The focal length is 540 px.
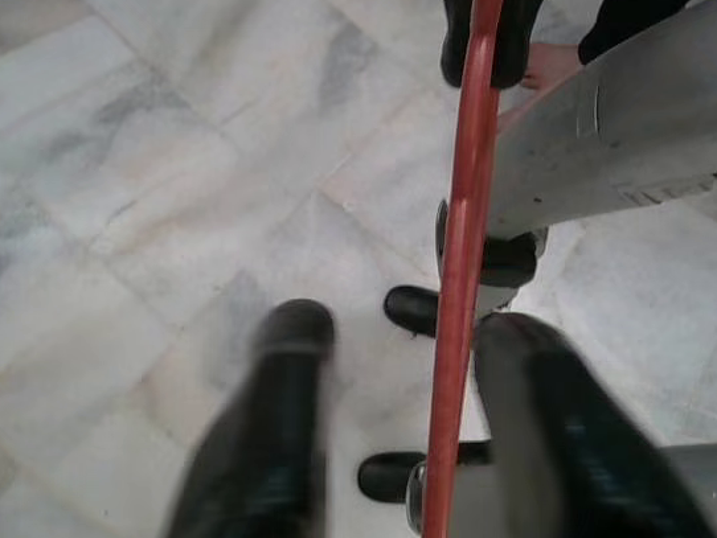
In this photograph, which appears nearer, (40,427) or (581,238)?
(40,427)

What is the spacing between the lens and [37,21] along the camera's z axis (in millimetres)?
953

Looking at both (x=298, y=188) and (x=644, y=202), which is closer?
(x=644, y=202)

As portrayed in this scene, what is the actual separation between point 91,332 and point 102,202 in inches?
8.36

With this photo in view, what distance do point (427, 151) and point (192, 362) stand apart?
0.518 m

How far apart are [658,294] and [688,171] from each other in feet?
2.420

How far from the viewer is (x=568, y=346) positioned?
0.087m

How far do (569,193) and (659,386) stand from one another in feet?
2.303

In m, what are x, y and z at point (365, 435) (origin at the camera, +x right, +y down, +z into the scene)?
(0.011, 0.246, 0.787)

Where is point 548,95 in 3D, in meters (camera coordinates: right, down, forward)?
(0.114, -0.104, 0.323)

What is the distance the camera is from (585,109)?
11.56 inches

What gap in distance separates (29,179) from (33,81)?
185 millimetres

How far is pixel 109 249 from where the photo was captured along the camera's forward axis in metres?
0.847

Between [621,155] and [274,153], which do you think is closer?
[621,155]

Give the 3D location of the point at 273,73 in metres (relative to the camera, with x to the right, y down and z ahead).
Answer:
(-0.151, -0.345, 0.948)

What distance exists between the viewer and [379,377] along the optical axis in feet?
2.665

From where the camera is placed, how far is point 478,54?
11.4 cm

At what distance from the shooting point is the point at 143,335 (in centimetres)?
81.2

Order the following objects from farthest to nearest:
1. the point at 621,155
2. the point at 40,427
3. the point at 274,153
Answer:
the point at 274,153 → the point at 40,427 → the point at 621,155

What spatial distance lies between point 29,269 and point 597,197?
0.834 metres

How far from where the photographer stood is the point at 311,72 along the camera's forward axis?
3.128 feet

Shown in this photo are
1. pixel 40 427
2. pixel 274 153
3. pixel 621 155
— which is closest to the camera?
pixel 621 155

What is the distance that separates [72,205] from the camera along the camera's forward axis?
865mm
